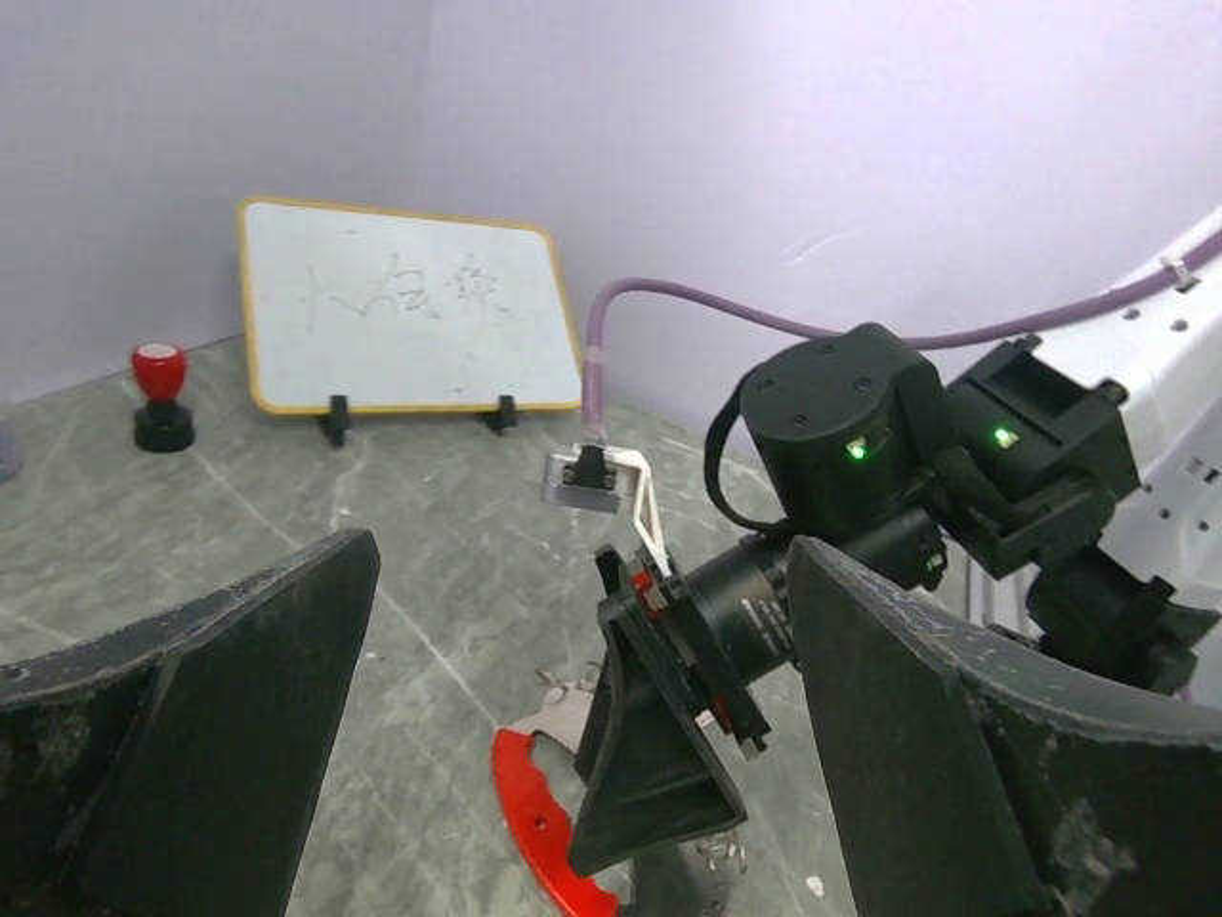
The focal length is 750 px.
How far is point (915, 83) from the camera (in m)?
0.640
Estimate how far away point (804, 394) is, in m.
0.278
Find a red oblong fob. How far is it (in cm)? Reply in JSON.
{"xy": [159, 363], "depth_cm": 52.0}
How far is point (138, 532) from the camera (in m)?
0.479
